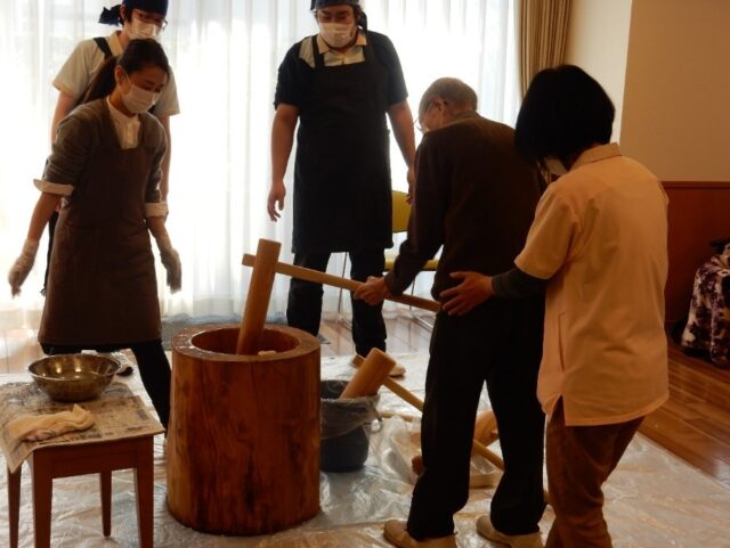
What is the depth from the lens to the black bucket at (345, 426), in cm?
235.2
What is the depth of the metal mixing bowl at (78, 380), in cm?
184.3
